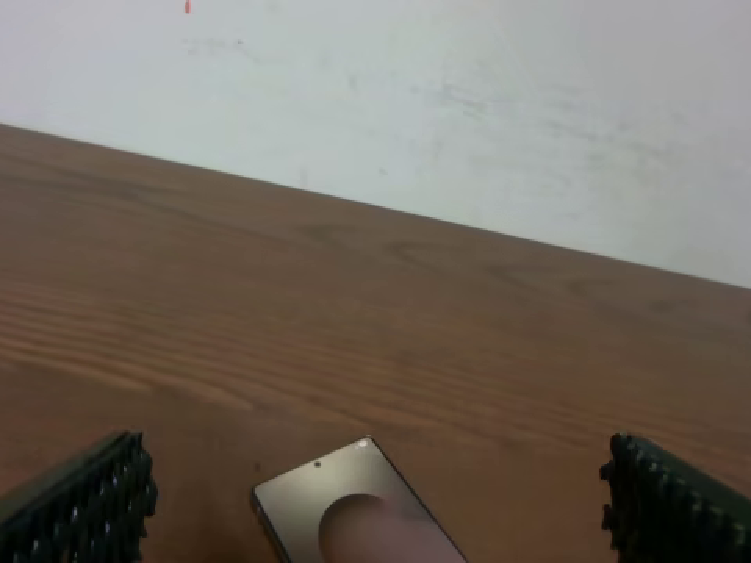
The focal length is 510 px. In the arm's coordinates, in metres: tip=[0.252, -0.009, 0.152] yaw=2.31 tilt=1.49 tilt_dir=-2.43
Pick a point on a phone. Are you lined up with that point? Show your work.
Phone: at (341, 510)
Spot straight below the gripper: below the image
Error right in the image ≈ 0.013 m
Error up in the image ≈ 0.096 m
Image right, in the arm's axes = (cos(yaw), sin(yaw)) = (cos(2.31), sin(2.31)) = (-0.674, 0.739)
Image up, in the arm's axes = (-sin(yaw), cos(yaw)) = (-0.739, -0.674)
Move = error right × image right + error up × image up = 0.013 × (-0.674, 0.739) + 0.096 × (-0.739, -0.674) = (-0.080, -0.055) m
New position = tip + move = (0.252, -0.009) + (-0.080, -0.055) = (0.172, -0.064) m
Distance to move = √((-0.080)² + (-0.055)²) = 0.097 m
Lined up (within 0.02 m)? 0.097 ≥ 0.02, so no
